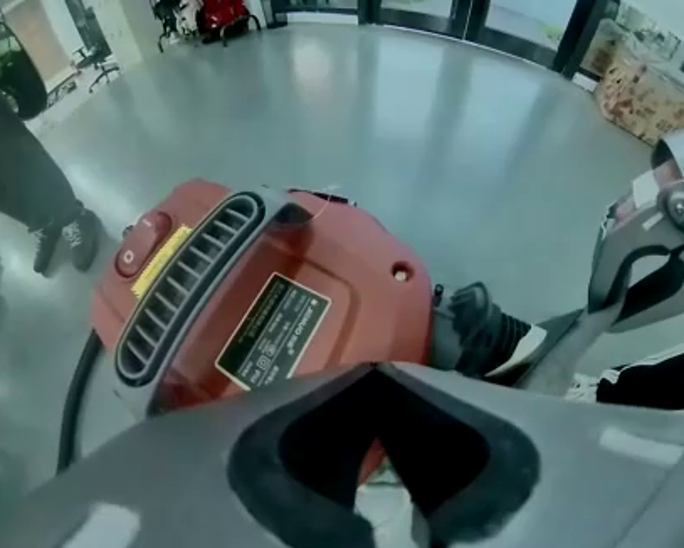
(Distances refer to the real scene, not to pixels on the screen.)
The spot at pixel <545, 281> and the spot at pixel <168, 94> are 78.5 in apart.
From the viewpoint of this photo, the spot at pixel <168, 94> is 45.0 in away.
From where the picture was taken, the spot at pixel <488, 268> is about 22.1 in away.
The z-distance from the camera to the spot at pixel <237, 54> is 50.6 in.
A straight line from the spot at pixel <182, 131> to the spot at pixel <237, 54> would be 35.7 in long.
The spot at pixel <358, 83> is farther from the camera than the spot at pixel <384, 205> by 11.5 in.
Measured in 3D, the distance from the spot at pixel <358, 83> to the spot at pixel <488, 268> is 38.9 in.
